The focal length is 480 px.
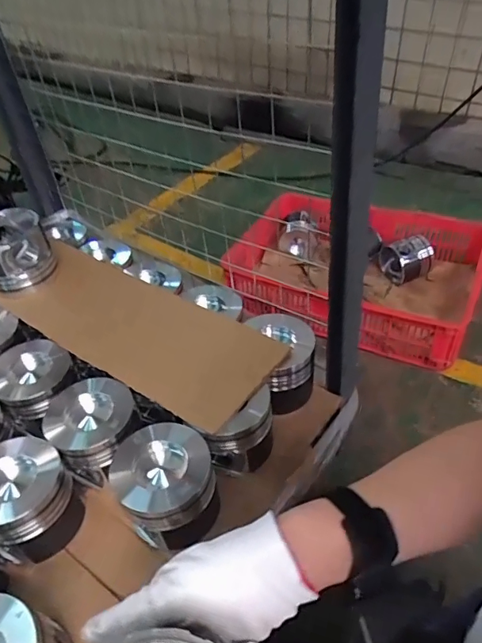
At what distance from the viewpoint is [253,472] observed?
2.018 feet

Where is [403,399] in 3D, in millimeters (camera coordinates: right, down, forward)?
(354, 172, 1033)

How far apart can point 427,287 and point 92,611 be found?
42.59 inches

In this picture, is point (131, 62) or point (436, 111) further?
point (436, 111)

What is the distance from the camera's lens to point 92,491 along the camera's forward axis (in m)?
0.612

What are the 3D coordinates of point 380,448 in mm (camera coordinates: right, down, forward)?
(276, 253, 940)

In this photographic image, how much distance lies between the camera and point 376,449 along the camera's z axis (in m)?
0.938

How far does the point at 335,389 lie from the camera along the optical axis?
2.305 ft

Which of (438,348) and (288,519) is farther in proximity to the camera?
(438,348)

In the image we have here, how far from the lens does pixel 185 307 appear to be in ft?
2.323

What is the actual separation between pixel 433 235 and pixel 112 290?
3.091 feet

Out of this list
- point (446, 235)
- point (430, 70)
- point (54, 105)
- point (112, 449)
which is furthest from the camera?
point (430, 70)

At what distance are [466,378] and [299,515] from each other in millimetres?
857

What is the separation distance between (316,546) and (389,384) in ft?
2.599

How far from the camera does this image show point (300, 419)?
675 mm

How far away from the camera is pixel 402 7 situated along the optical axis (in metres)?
1.664

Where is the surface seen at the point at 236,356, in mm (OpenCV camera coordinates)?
(-6, 47, 630)

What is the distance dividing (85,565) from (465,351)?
0.908m

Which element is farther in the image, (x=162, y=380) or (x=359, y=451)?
(x=359, y=451)

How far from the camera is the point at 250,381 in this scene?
23.84 inches

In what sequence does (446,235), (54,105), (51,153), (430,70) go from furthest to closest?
1. (430,70)
2. (446,235)
3. (51,153)
4. (54,105)

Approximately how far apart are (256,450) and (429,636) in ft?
0.961

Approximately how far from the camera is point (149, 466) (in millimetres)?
548
